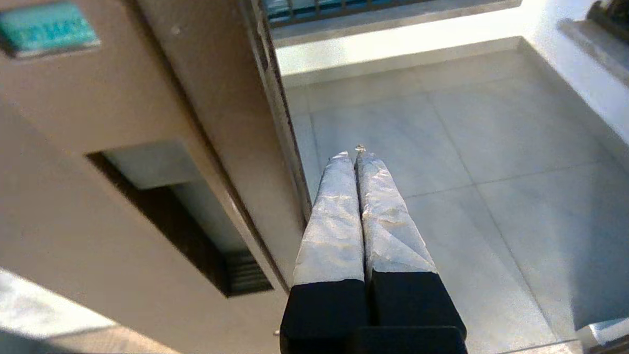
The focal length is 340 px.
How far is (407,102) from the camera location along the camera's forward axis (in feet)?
5.089

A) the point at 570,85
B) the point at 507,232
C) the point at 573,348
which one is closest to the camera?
the point at 573,348

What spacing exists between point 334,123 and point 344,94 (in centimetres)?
19.3

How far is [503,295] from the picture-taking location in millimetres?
1033

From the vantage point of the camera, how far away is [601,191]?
1.177 meters

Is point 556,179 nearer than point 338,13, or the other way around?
point 556,179

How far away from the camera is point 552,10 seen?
1.448 m

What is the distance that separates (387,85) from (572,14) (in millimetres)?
793

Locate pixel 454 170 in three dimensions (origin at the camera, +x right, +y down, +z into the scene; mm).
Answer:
(549, -25, 1316)

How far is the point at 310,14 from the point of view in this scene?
5.000 feet

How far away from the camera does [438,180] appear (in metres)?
1.303

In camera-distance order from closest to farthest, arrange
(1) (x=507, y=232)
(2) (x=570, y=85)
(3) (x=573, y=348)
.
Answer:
(3) (x=573, y=348) < (1) (x=507, y=232) < (2) (x=570, y=85)

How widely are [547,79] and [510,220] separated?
783 millimetres

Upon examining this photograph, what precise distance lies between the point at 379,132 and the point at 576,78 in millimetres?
839

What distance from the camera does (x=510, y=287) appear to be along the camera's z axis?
41.01 inches

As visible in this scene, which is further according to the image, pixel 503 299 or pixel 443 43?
pixel 443 43

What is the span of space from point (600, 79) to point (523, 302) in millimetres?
916

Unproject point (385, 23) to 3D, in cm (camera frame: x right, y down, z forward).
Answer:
(31.7, -68.3, 150.9)

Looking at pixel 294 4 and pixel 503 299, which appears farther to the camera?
pixel 294 4

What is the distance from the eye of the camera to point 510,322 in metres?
0.987

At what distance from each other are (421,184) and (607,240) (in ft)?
2.043

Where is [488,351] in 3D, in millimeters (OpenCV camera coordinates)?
(490, 490, 928)

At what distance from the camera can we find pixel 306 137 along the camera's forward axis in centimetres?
148.9
